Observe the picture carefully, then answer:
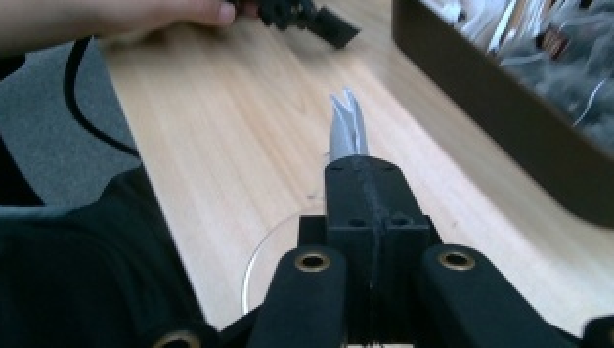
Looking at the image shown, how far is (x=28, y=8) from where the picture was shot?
1.106 ft

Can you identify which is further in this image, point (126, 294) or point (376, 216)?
point (126, 294)

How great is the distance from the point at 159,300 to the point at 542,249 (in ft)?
0.831

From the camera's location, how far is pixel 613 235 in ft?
0.802

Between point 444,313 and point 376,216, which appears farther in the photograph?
point 376,216

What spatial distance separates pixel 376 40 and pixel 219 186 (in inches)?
7.14

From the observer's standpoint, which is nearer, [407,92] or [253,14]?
[407,92]

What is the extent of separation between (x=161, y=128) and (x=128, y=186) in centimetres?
8.3

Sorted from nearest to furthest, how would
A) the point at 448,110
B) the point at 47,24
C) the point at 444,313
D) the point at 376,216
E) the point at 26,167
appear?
1. the point at 444,313
2. the point at 376,216
3. the point at 448,110
4. the point at 47,24
5. the point at 26,167

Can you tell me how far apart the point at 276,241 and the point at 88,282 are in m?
0.122

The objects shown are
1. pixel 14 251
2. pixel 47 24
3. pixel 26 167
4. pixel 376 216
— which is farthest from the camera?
pixel 26 167

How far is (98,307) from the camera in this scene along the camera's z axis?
0.265 m

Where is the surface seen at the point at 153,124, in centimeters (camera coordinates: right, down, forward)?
(-12.3, -4.0, 34.6)

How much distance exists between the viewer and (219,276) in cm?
27.0

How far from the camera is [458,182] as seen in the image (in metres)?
0.278

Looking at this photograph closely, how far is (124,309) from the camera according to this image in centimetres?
28.2

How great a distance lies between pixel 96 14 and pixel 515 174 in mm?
333

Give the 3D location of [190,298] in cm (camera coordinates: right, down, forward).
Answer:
(-8.2, 8.8, 30.8)

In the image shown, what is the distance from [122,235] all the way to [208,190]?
0.098m

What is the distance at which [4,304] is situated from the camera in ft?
0.733

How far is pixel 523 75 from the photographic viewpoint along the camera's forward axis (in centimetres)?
24.7

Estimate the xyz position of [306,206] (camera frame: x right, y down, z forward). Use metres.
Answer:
(0.000, 0.021, 0.286)

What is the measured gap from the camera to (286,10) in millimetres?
318
